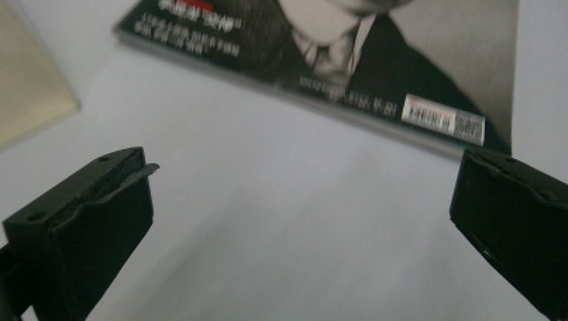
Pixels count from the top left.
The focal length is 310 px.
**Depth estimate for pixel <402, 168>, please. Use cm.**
Close to 14.3 centimeters.

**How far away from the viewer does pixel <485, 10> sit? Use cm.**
Pixel <485, 10> sits about 19.5 centimeters away.

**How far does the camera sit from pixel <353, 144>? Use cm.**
It's roughly 14.7 centimeters from the lens.

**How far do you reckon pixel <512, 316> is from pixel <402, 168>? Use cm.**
7.0 centimeters

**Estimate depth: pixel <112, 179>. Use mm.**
About 72 millimeters from the camera.

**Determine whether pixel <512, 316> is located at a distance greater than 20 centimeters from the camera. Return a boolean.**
False

